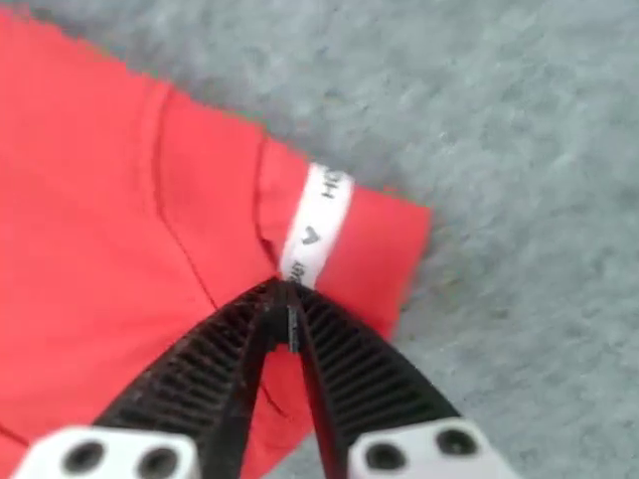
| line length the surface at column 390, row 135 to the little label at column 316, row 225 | 3 cm |
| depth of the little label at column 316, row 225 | 12 cm |
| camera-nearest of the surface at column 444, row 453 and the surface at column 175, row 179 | The surface at column 444, row 453 |
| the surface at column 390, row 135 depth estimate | 11 cm |
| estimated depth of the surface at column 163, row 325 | 13 cm |
